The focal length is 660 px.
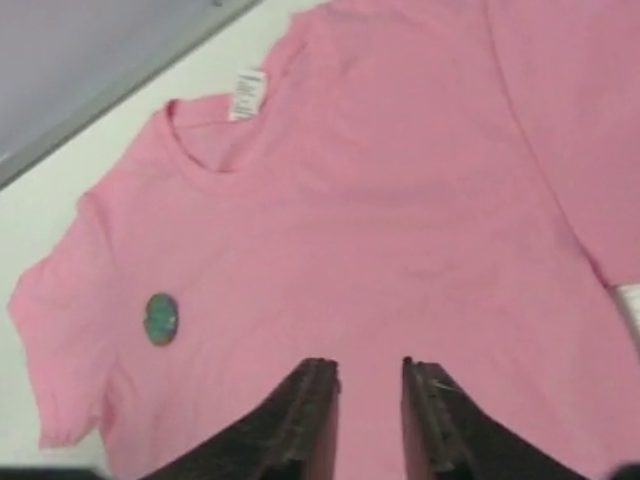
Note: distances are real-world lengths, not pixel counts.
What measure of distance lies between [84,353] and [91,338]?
0.053 feet

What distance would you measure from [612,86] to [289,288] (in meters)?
0.246

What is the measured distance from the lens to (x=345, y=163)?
1.467ft

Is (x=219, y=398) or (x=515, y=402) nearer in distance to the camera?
(x=515, y=402)

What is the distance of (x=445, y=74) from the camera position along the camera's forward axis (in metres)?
0.403

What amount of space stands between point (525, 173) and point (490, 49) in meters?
0.080

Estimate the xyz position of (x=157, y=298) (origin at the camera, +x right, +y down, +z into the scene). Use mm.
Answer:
(-134, 49, 558)

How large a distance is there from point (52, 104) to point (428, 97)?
446 mm

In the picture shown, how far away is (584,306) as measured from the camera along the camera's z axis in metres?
0.328

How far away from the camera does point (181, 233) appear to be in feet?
1.806

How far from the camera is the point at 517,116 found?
1.210ft

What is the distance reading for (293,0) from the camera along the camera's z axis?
507mm

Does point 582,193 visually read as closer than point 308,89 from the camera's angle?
Yes

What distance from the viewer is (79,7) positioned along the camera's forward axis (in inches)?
22.23

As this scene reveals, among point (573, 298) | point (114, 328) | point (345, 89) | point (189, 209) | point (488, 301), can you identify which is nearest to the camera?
point (573, 298)

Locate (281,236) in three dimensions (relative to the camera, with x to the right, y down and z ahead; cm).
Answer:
(-2.7, -0.2, 47.7)

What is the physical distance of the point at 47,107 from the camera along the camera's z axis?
70.1 cm

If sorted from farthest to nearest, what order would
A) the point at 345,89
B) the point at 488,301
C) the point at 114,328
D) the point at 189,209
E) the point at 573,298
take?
1. the point at 114,328
2. the point at 189,209
3. the point at 345,89
4. the point at 488,301
5. the point at 573,298

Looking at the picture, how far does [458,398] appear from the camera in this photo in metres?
0.111

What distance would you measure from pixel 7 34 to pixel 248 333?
33.5 centimetres

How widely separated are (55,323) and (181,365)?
194 millimetres

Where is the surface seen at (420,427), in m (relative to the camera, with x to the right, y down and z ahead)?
(0.016, 0.029, 0.100)

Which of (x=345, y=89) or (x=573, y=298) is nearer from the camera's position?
(x=573, y=298)
